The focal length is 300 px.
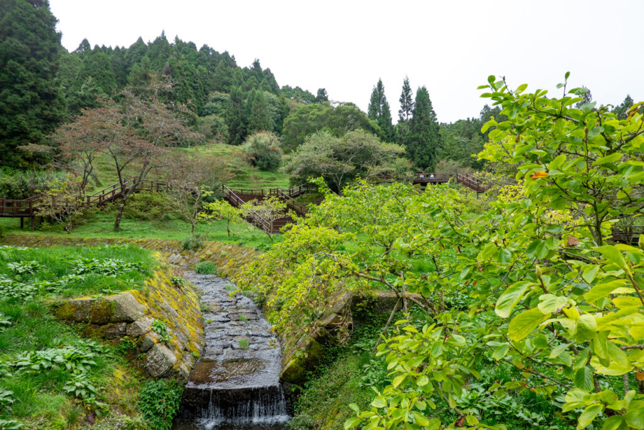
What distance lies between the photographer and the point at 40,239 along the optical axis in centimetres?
1523

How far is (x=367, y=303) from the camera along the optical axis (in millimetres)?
5219

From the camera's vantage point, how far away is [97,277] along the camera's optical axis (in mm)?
5395

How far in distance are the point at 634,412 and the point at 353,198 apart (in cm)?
493

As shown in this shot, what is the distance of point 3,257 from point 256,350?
193 inches

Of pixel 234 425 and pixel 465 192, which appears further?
pixel 465 192

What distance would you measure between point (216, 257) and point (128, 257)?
6.16 metres

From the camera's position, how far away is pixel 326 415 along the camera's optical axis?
13.2ft

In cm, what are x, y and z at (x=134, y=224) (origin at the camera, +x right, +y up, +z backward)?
(-1234, -62, -1978)

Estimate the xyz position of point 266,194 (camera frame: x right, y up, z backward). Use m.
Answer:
(-3.14, 1.15, -17.12)

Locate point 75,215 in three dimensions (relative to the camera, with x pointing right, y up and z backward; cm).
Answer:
(-1497, -4, -1819)

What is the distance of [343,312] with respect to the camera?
506 centimetres

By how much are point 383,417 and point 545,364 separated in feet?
2.52

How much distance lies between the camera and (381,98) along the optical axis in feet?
144

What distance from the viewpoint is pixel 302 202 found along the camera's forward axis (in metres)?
25.5

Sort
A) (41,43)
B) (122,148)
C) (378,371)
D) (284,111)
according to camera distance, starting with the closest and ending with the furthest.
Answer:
(378,371), (122,148), (41,43), (284,111)

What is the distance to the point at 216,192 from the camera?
2527 centimetres

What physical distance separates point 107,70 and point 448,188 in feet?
175

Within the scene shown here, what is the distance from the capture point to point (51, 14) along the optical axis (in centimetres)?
2511

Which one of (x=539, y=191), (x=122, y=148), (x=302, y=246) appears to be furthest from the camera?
(x=122, y=148)

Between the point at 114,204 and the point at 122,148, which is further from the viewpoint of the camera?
the point at 114,204

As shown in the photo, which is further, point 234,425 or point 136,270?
point 136,270

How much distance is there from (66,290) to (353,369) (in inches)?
188
